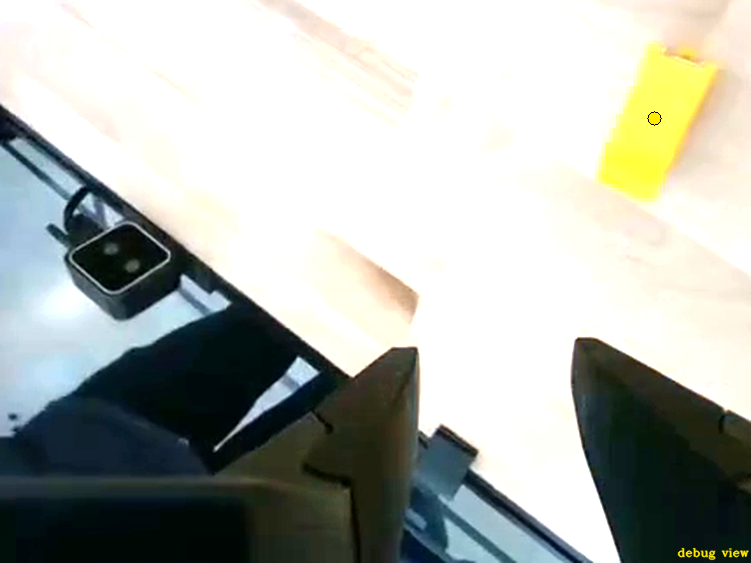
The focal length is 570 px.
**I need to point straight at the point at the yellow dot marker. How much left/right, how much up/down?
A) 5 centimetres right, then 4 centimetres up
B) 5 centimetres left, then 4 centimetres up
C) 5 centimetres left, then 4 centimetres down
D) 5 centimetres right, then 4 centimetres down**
A

